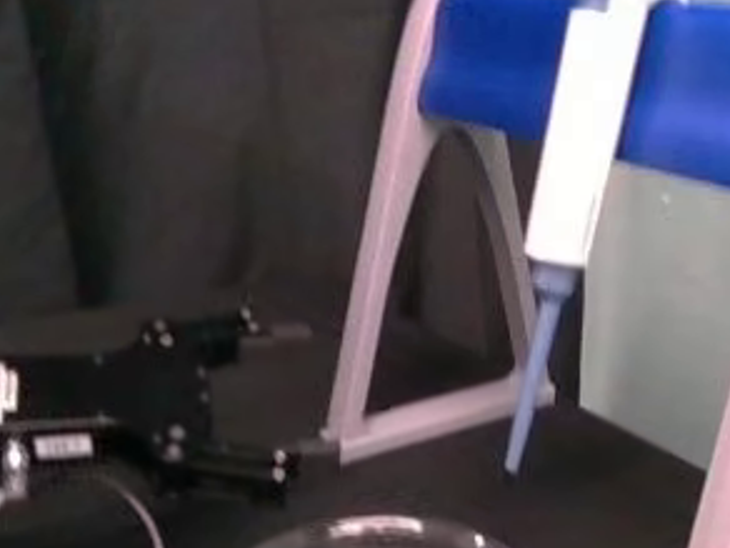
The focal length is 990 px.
Find the real distance, not the image one, between the surface at [646, 133] and the surface at [383, 233]. Tell me briefly.
I'd say 19.7 cm.
please estimate depth for the surface at [583, 218]
Tell me briefly.
Roughly 41.1 cm from the viewpoint.
what's the real distance the surface at [583, 218] to the surface at [668, 321]
Tell me briefly.
approx 60.1 cm
Need depth of the surface at [646, 133] from the camera. Tell me briefly.
The camera is 40.7 cm from the surface at [646, 133].
